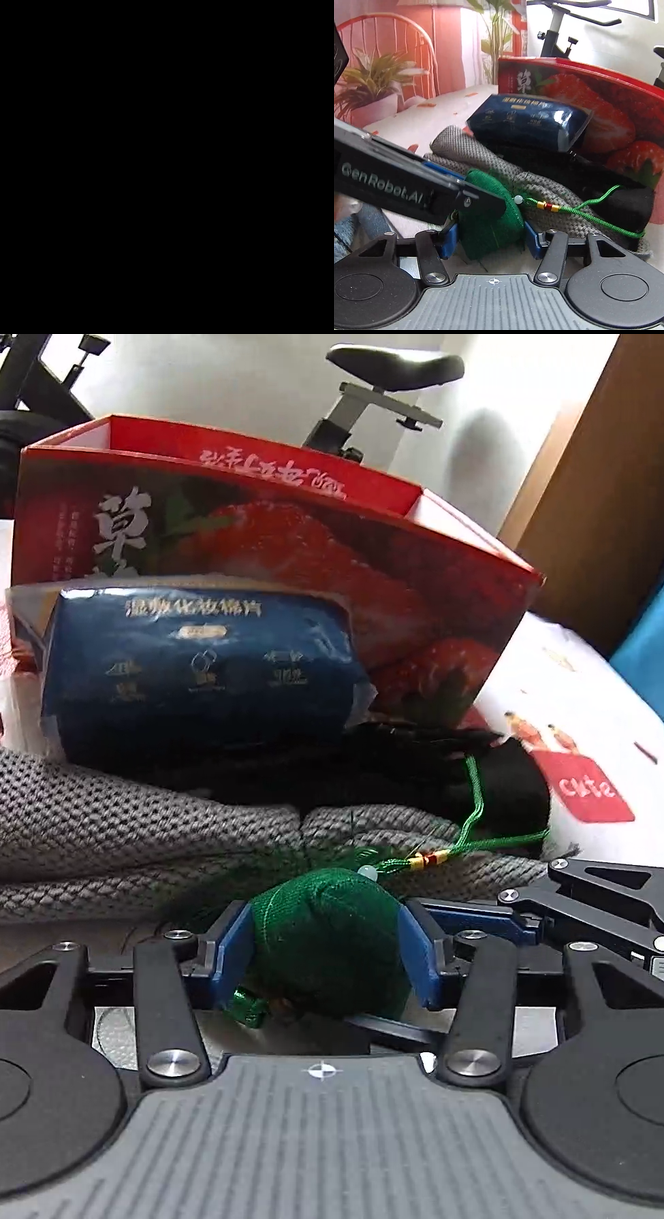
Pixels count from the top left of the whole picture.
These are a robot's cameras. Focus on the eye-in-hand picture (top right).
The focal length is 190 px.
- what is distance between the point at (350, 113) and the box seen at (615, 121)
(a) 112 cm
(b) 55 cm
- (b)
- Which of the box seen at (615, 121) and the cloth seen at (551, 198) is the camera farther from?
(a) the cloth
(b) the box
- (b)
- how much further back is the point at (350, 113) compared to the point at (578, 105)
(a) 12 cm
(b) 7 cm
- (a)
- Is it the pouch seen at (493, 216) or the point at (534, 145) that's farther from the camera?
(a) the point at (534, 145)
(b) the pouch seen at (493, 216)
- (a)
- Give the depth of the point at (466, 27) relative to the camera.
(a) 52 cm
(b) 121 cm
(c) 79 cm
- (a)
